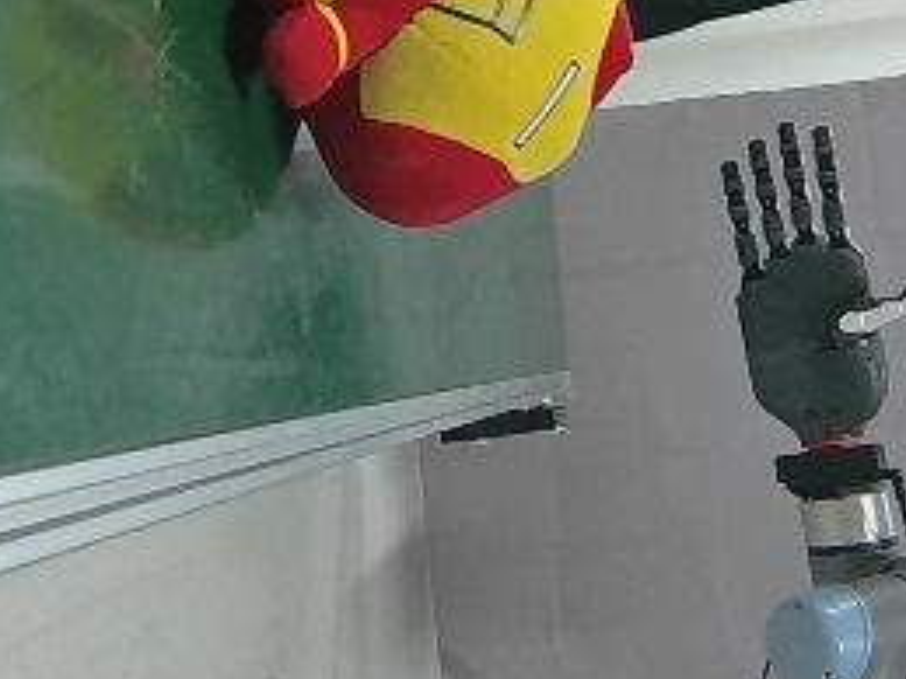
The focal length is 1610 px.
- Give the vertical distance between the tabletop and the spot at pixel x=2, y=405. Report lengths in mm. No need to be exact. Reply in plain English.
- It's 0 millimetres up.
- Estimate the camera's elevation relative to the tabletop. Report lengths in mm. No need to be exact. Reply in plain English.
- The camera is at 136 millimetres.
